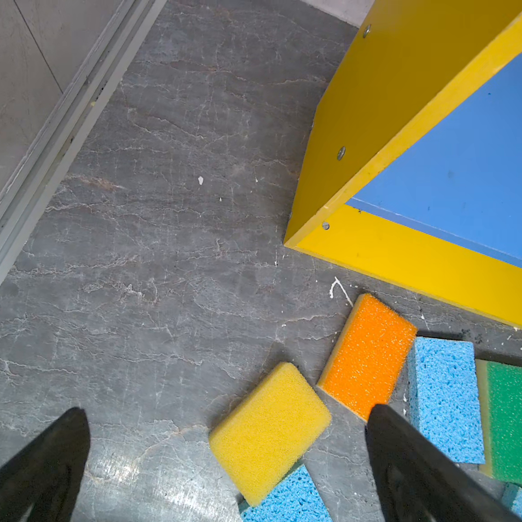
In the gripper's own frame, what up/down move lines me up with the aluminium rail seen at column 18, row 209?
Down: 2.7 cm.
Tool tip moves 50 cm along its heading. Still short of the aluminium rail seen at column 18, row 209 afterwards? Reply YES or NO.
NO.
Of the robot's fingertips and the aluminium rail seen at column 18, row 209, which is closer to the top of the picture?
The aluminium rail seen at column 18, row 209.
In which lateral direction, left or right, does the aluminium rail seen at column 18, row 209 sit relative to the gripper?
left
